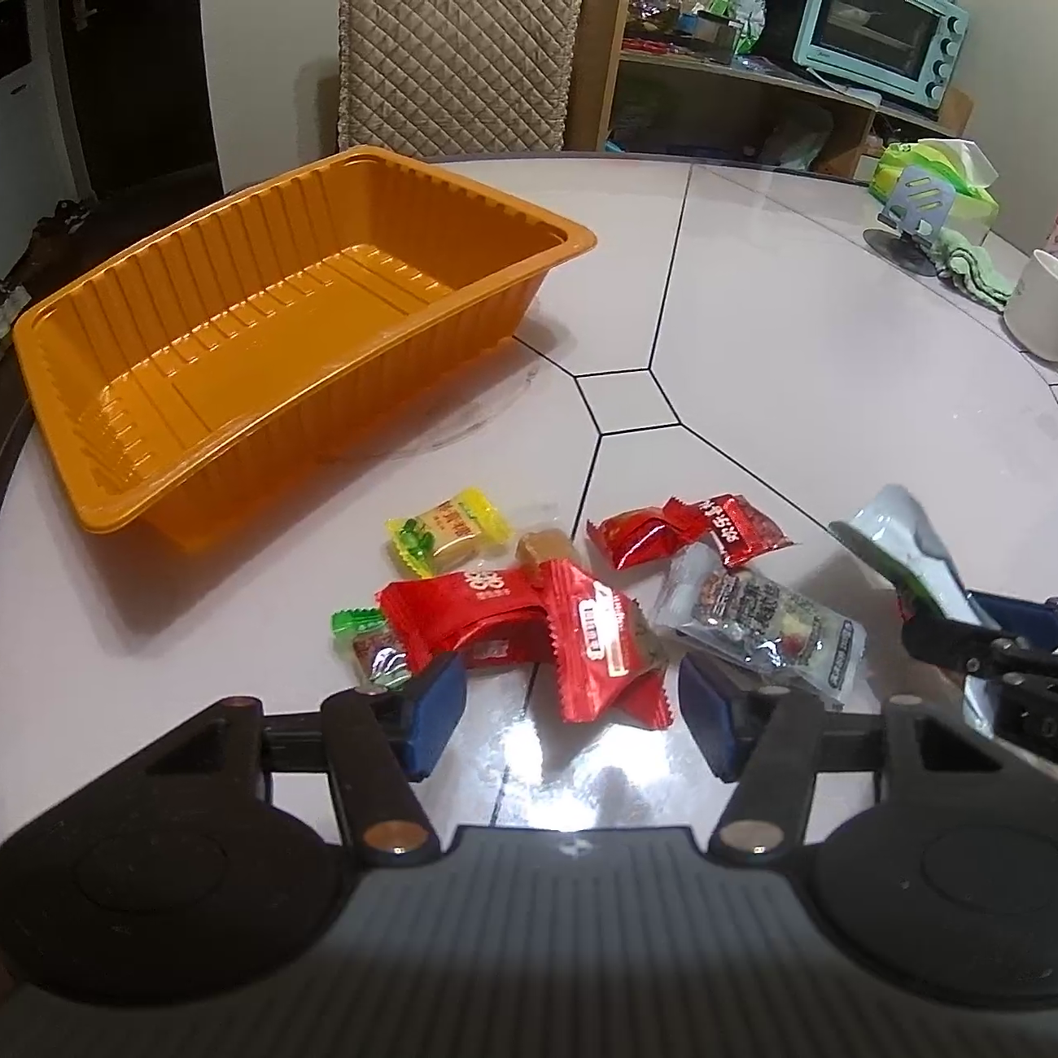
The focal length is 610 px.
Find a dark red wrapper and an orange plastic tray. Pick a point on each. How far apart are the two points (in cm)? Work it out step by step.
Dark red wrapper: pixel (488, 615), depth ≈ 20.1 cm
Orange plastic tray: pixel (225, 354), depth ≈ 30.6 cm
Gap in the image plane ≈ 21.8 cm
Depth gap = 30.6 − 20.1 = 10.5 cm
Total distance = √(gap in the image plane² + depth gap²) = √(21.8² + 10.5²) = 24.2 cm
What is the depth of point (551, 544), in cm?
24.0
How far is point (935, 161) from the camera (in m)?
0.53
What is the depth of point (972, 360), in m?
0.42
